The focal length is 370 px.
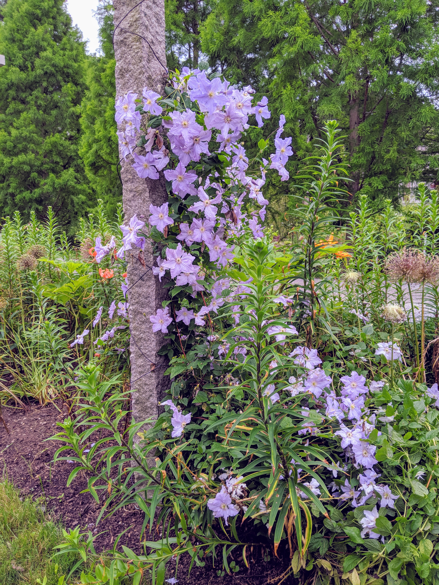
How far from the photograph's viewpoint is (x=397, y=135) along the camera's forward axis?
23.3 ft

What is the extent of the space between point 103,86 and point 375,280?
877cm

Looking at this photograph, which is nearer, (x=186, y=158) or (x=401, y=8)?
(x=186, y=158)

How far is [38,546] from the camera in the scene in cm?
172

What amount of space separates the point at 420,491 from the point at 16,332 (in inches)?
130

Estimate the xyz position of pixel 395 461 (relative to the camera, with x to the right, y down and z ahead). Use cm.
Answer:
(65, 62, 137)

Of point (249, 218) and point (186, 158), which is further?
point (249, 218)

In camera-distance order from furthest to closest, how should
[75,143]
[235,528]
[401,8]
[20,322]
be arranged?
[75,143], [401,8], [20,322], [235,528]

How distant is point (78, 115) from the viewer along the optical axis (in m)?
13.1

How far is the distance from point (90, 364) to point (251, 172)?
1358 mm

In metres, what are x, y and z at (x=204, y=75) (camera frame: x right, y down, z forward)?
(-0.06, -0.89, 1.52)

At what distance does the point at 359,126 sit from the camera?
283 inches

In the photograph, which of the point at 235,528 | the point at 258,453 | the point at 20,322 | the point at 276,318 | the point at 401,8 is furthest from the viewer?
the point at 401,8

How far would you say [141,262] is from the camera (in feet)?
6.08

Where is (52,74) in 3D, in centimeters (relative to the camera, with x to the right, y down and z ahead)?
(-573, -746, 1270)

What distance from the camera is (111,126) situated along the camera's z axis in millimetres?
8141

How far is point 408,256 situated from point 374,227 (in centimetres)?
57

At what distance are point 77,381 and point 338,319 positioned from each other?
165cm

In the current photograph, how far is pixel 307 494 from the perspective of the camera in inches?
45.9

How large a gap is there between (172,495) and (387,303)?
162cm

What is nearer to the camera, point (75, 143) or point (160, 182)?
point (160, 182)

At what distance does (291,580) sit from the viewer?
4.74 feet

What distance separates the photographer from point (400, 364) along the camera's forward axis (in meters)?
1.98
